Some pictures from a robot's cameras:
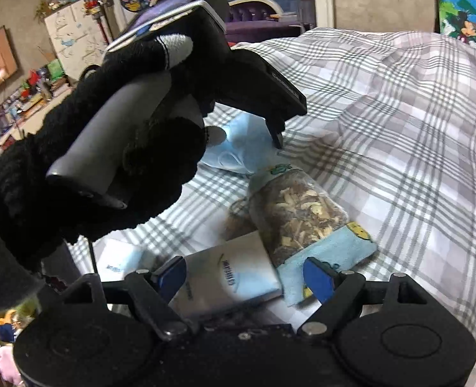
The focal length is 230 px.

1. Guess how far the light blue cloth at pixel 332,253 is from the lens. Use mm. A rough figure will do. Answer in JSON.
{"estimate_mm": 147}
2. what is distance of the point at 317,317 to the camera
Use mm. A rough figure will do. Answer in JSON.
{"estimate_mm": 59}
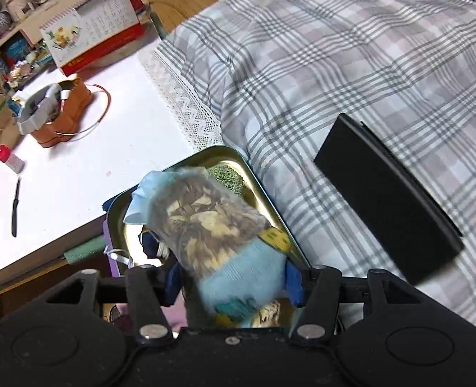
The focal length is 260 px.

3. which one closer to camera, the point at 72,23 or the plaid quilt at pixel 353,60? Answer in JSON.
{"estimate": "plaid quilt at pixel 353,60"}
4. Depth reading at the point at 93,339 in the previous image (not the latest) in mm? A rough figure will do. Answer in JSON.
{"estimate_mm": 44}
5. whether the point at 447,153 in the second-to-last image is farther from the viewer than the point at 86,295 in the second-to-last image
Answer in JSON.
{"estimate": true}
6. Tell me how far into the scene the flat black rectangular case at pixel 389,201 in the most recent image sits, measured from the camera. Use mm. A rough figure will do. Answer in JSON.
{"estimate_mm": 198}
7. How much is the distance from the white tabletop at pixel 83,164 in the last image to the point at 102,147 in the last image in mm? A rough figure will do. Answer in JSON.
{"estimate_mm": 49}
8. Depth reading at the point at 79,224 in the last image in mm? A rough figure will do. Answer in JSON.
{"estimate_mm": 386}
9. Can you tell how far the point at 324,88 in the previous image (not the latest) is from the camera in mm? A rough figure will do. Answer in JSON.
{"estimate_mm": 370}
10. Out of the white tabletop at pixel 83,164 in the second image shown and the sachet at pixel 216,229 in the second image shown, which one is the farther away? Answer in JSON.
{"estimate": "white tabletop"}
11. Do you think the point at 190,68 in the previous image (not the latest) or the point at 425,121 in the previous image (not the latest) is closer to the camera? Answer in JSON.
{"estimate": "point at 190,68 in the previous image (not the latest)"}
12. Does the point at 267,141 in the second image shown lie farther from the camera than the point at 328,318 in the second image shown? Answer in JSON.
{"estimate": true}
